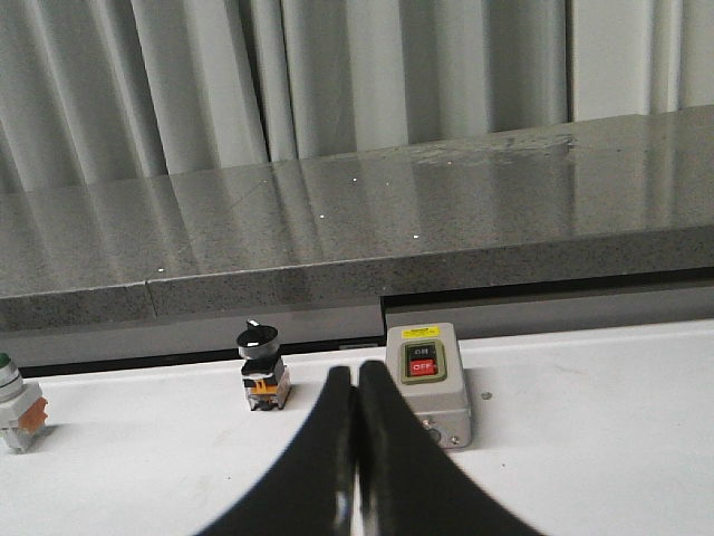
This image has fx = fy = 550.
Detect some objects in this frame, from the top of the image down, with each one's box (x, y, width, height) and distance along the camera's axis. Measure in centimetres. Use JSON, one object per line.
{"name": "gray curtain", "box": [0, 0, 567, 192], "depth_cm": 113.2}
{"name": "white electrical component", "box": [386, 323, 86, 125], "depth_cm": 40.3}
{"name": "black push button switch", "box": [406, 343, 31, 19], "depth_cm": 41.7}

